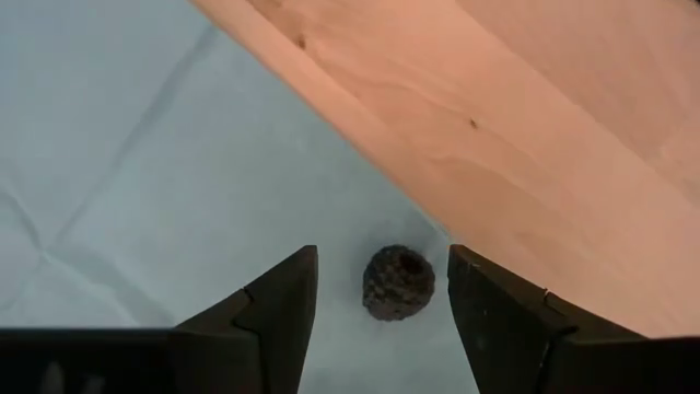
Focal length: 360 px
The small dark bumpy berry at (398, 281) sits 1 centimeter from the gripper's fingertips.
